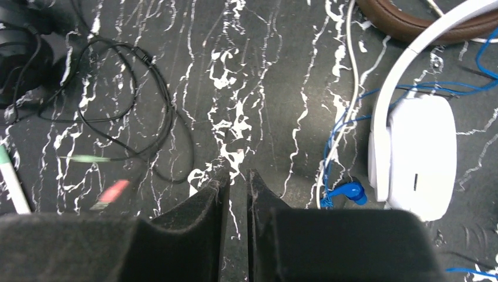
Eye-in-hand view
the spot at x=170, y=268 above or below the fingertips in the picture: Below
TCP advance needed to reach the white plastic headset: 80 mm
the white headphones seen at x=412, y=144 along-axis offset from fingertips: 19 mm
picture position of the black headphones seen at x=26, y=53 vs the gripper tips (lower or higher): Higher
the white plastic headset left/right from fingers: Right: 137 mm
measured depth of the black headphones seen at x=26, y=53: 298 mm
